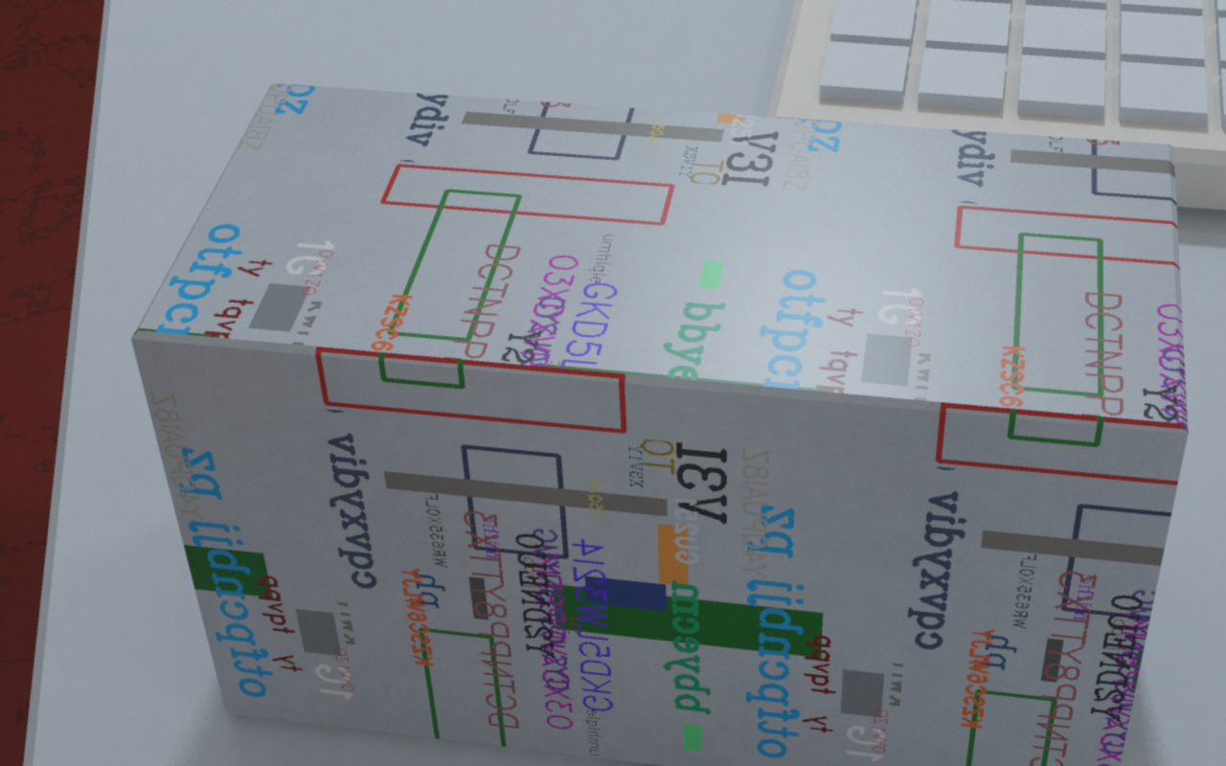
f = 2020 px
measured depth of the box at pixel (x=675, y=429): 24.5 centimetres
lens-to-pixel (x=908, y=619) distance: 26.0 centimetres
further back: pixel (x=580, y=82) or pixel (x=261, y=149): pixel (x=580, y=82)
